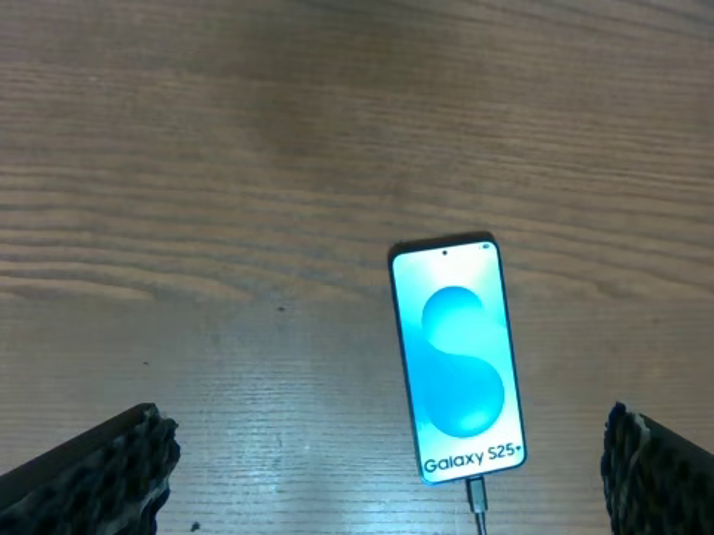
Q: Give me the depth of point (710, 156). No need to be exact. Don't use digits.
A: thirty-four centimetres
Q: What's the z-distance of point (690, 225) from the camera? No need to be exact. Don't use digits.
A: thirty-four centimetres
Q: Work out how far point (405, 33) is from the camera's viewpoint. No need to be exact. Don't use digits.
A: thirty-two centimetres
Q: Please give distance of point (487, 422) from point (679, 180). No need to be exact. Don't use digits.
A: twenty-three centimetres
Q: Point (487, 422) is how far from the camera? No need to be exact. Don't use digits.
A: thirty-two centimetres
